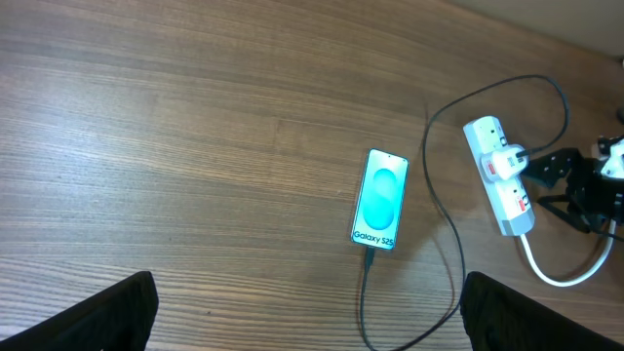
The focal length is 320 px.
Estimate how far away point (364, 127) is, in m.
0.497
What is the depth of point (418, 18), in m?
0.555
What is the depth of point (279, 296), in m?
0.430
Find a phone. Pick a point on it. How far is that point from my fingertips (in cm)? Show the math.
Where the fingertips would meet: pixel (309, 288), depth ≈ 9.5 cm
Phone: pixel (380, 200), depth ≈ 48.2 cm
Ahead = object depth − fingertip depth = 48.2 − 9.5 = 38.7 cm
Right of the fingertips ≈ 10.5 cm
Down from the fingertips ≈ 0.3 cm
Total distance = √(ahead² + right² + down²) = √(38.7² + 10.5² + 0.3²) = 40.1 cm
